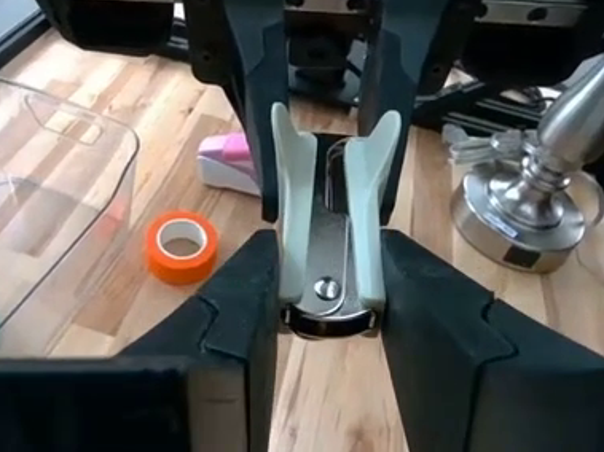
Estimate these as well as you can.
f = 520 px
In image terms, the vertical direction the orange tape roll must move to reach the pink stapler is up.
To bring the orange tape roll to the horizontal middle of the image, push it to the right.
